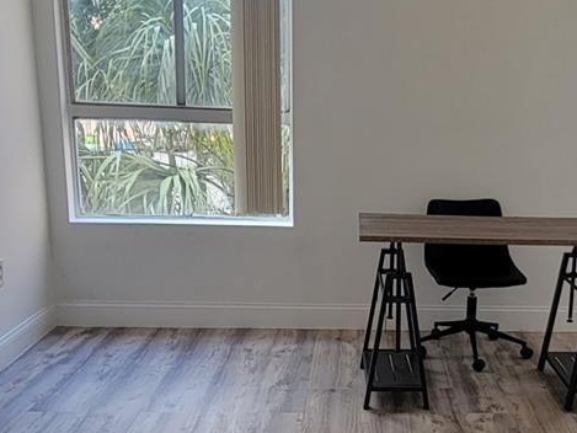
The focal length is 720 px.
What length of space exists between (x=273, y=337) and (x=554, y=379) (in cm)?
155

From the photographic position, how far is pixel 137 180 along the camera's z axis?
14.0ft

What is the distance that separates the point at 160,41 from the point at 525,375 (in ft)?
8.46

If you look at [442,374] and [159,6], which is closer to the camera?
[442,374]

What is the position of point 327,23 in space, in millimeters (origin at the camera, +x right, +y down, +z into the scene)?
(241, -976, 3884)

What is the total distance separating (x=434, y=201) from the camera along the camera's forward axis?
12.6ft

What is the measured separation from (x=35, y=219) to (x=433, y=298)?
2.16 meters

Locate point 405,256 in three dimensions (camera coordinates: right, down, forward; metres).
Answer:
(0.67, 0.23, 3.97)

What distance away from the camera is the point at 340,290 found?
4139 millimetres

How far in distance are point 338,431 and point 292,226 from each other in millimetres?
1506

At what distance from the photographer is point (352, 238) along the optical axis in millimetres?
4073

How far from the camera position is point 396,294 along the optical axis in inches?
139

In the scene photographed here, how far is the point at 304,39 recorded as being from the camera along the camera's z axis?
3912 millimetres

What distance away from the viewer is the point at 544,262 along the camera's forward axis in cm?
401

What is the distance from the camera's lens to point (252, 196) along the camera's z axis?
4.09 metres

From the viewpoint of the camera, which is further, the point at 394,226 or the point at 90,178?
the point at 90,178

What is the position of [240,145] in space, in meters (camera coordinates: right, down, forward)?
(-0.22, -0.36, 4.05)

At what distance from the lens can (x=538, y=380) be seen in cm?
329

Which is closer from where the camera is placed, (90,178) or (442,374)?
(442,374)

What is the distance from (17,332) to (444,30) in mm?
2641

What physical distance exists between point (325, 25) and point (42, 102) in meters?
1.51
